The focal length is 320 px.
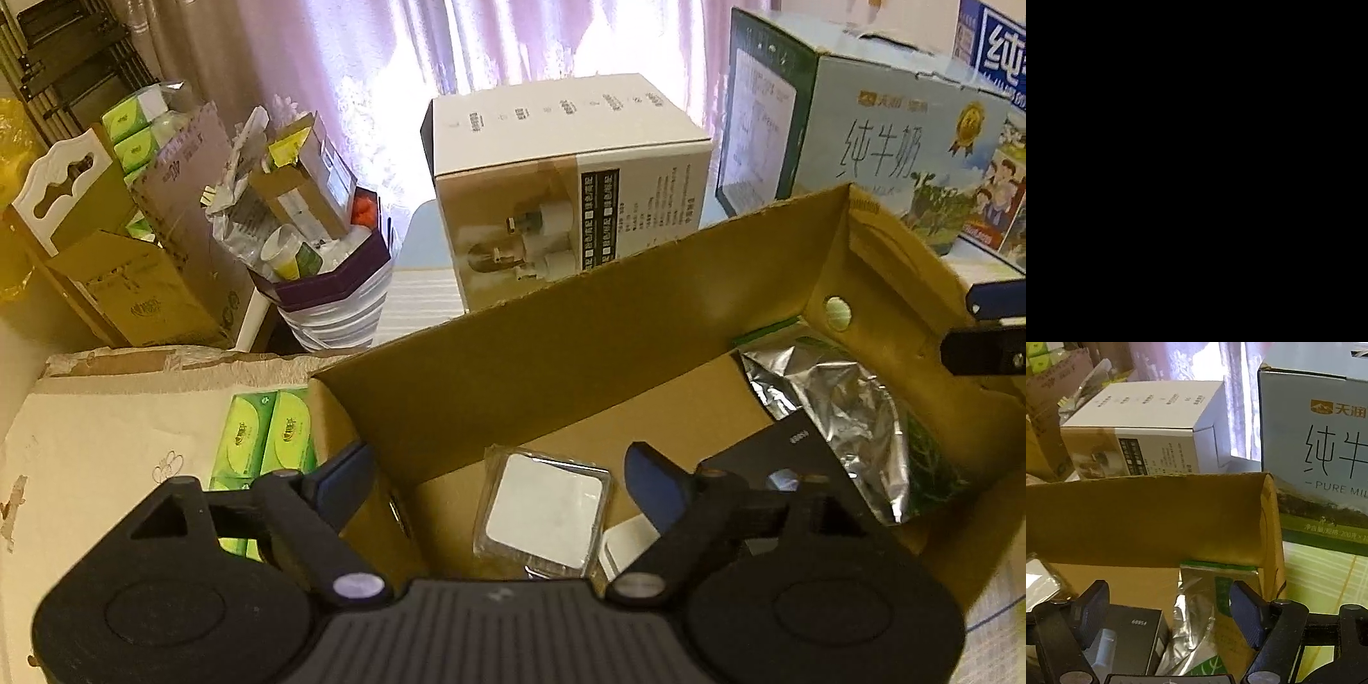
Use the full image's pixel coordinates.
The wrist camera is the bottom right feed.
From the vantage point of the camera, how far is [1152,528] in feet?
0.988

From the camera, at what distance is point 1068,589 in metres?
0.328

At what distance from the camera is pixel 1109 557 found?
13.48 inches

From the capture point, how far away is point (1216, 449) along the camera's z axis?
1.231 ft

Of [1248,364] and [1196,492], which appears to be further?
[1248,364]

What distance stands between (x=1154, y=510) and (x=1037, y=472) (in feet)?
3.075

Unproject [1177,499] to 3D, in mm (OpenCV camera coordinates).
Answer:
(-16, -12, 273)

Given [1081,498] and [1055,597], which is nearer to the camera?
[1081,498]

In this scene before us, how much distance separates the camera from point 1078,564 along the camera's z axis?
36.1 centimetres

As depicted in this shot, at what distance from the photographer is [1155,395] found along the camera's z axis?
1.224 ft

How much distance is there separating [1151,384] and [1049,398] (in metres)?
0.709

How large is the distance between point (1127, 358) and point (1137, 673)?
1507mm

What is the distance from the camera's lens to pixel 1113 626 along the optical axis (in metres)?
0.252

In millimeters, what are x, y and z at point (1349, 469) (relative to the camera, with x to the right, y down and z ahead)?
(135, -37, 257)

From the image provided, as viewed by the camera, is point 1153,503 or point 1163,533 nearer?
point 1153,503

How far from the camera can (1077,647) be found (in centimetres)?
6.9

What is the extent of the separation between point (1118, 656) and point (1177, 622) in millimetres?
60
